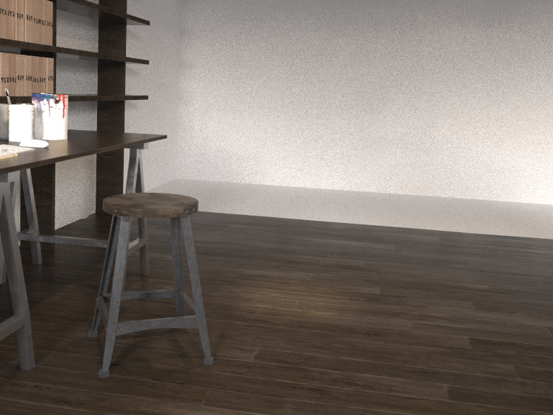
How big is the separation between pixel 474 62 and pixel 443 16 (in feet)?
1.61

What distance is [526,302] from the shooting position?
294 centimetres

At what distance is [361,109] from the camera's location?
5.84 meters

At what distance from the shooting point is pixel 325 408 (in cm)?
188

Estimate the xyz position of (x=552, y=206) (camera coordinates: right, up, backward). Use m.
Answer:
(2.39, 0.01, -5.64)

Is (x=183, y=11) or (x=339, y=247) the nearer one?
(x=339, y=247)

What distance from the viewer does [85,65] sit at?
403 cm

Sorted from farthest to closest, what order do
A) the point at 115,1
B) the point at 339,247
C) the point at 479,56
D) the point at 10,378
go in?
1. the point at 479,56
2. the point at 115,1
3. the point at 339,247
4. the point at 10,378

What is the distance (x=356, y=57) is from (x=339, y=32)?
0.28 m

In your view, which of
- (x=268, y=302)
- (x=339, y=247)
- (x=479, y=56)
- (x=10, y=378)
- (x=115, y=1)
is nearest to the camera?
(x=10, y=378)

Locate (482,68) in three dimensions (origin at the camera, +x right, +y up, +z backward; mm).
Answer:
(1821, 1227, -5626)

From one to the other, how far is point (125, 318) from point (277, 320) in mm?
589

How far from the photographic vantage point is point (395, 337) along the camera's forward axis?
244cm

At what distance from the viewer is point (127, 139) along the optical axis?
2.73 m

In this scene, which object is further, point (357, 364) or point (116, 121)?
point (116, 121)

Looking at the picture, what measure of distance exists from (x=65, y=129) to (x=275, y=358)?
1.26 m

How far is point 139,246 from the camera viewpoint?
2.89 m

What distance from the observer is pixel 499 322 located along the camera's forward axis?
2668 mm

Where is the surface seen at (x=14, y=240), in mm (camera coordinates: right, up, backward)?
(-761, -96, -1829)

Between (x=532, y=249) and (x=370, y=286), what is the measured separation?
1.45 metres

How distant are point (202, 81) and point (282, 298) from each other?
3641 mm

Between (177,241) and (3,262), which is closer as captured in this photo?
(177,241)

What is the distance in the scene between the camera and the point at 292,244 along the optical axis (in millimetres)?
3792
